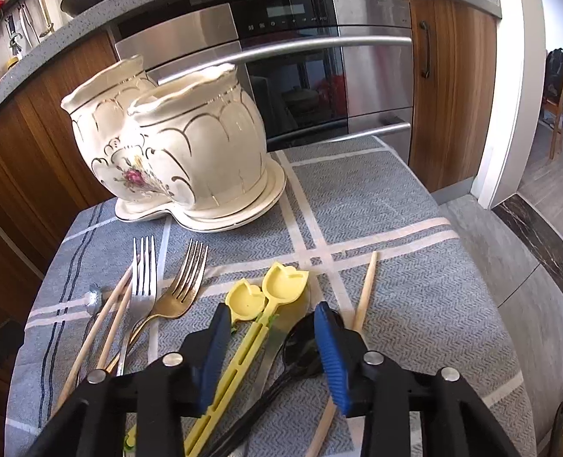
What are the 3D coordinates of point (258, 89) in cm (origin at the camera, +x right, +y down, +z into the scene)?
(-3.9, -25.7, 42.9)

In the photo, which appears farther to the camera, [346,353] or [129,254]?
[129,254]

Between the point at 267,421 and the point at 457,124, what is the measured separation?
868mm

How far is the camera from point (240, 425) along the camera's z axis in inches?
3.97

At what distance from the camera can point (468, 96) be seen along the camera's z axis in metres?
0.565

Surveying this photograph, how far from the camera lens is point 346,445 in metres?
0.089

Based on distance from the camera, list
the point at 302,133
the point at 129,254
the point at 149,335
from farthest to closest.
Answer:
the point at 302,133 > the point at 129,254 > the point at 149,335

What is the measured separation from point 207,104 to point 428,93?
0.642 m

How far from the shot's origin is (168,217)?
242 millimetres

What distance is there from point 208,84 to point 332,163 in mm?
156

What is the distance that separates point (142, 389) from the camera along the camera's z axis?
0.185ft

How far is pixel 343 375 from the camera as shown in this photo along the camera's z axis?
0.231 feet

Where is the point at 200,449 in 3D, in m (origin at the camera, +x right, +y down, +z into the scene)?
(-0.040, 0.110, 0.091)

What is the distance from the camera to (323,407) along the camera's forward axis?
0.107 m

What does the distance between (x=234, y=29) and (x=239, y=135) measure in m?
0.342

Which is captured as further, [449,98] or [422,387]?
[449,98]

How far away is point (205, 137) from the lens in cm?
14.2

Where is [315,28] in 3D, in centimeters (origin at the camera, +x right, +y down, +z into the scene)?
(6.7, -37.4, 37.5)

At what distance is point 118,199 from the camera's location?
0.808 ft

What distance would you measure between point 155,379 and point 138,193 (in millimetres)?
181

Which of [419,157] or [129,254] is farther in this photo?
[419,157]

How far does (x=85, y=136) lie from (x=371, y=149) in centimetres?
27.3

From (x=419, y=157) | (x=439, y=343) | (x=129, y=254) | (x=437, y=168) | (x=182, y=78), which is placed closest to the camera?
(x=439, y=343)
